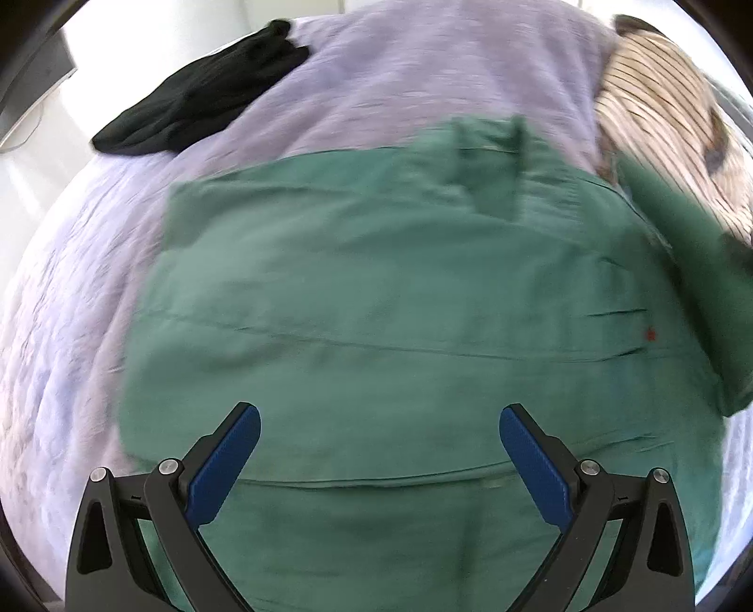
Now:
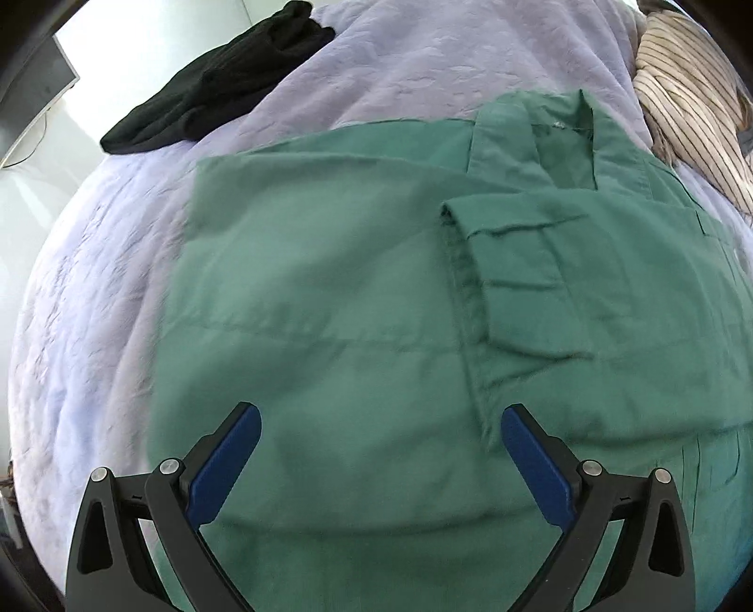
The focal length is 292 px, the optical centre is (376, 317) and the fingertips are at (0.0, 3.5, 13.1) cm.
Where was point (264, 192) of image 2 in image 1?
[221, 214]
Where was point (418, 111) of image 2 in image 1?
[361, 138]
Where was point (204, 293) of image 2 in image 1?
[172, 293]
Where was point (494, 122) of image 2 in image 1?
[422, 148]
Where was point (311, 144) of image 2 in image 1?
[262, 172]
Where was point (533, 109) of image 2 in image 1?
[467, 134]
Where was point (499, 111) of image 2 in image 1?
[431, 137]
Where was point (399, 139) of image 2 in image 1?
[332, 168]
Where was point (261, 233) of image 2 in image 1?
[217, 247]
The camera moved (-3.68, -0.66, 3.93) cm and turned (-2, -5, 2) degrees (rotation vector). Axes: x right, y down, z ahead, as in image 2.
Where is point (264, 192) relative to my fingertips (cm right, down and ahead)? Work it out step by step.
Match in image 1: (221, 214)
Lens distortion: too large to triangulate
Estimated depth ≈ 17.1 cm
Right of the camera ≈ -7.4 cm
Down from the camera ≈ -8.3 cm
From the fingertips = (right, down, depth) − fingertips = (-7.4, -8.3, 17.1) − (0.0, 3.5, 13.1) = (-7.4, -11.8, 4.0) cm
Is that point where the fingertips would close? no
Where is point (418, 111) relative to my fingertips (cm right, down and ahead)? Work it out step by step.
Match in image 1: (361, 138)
Lens distortion: too large to triangulate
Estimated depth ≈ 21.0 cm
Right of the camera ≈ 3.7 cm
Down from the camera ≈ -18.3 cm
From the fingertips = (right, down, depth) − fingertips = (3.7, -18.3, 21.0) − (0.0, 3.5, 13.1) = (3.7, -21.8, 7.9) cm
Is that point where the fingertips would close? no
